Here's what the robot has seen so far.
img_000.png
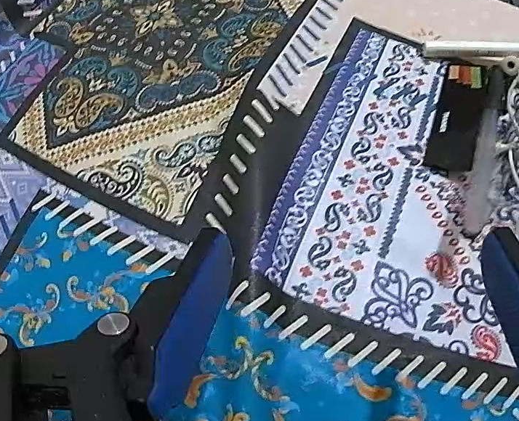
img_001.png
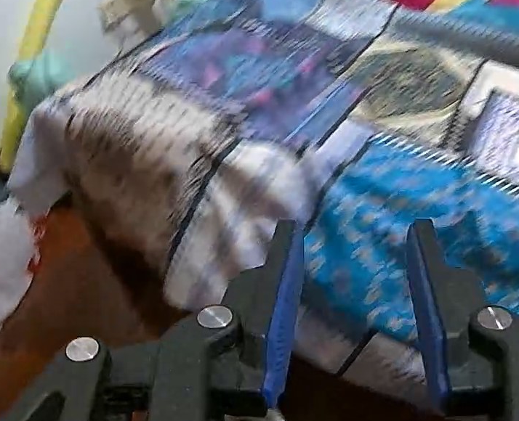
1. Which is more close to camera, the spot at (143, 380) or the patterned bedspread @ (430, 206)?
The spot at (143, 380)
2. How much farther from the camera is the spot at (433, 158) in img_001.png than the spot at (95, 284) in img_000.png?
28.5 cm
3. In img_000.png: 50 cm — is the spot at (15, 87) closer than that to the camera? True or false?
True
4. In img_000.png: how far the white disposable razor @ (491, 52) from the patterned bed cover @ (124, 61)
22.2 cm
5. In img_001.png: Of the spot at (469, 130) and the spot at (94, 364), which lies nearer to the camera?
The spot at (94, 364)
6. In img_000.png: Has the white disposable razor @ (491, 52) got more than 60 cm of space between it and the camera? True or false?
False
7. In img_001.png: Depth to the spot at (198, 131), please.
45.6 cm
